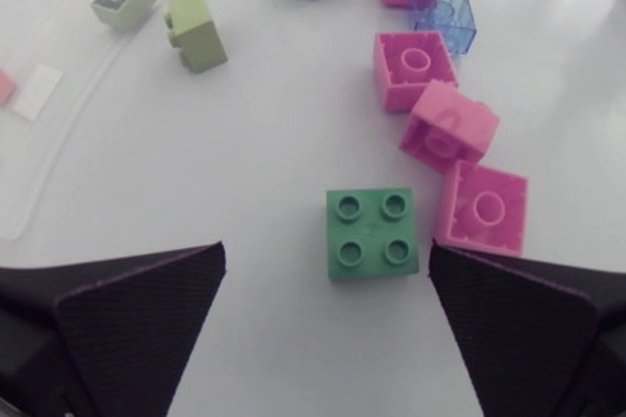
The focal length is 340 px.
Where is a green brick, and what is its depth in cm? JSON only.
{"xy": [374, 230], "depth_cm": 11.6}
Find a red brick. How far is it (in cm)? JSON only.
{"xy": [481, 207], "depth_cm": 12.2}
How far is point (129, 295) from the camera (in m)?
0.05
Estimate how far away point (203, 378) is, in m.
0.11
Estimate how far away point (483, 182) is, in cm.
12.3
